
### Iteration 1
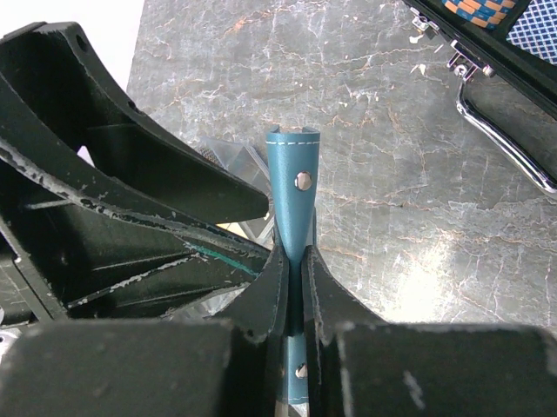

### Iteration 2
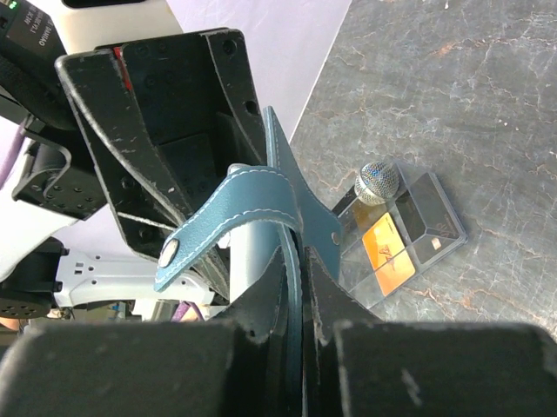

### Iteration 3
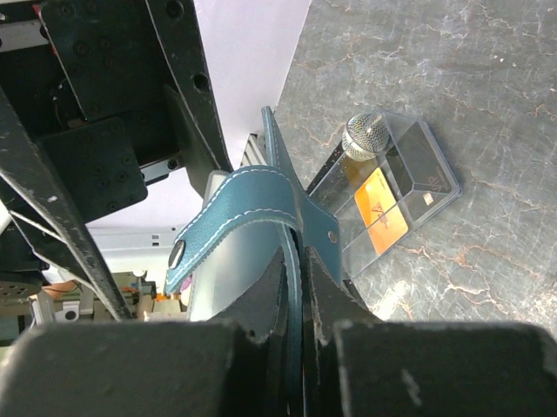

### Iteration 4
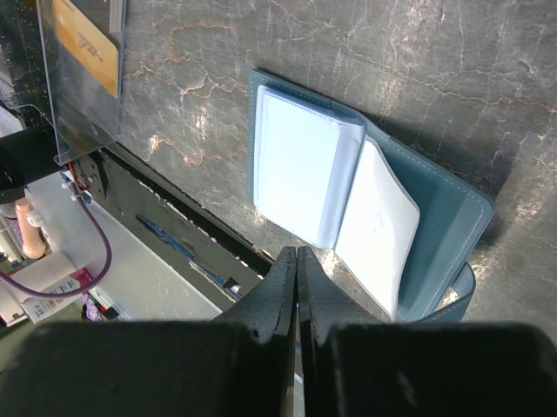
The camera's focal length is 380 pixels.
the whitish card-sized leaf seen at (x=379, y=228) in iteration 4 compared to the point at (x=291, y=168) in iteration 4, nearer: whitish card-sized leaf seen at (x=379, y=228) in iteration 4
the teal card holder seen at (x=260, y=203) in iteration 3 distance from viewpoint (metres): 0.101
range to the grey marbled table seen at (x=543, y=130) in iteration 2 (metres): 0.309
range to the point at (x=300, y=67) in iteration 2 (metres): 0.739
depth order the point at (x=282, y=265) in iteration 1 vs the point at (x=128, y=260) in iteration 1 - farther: point at (x=128, y=260) in iteration 1
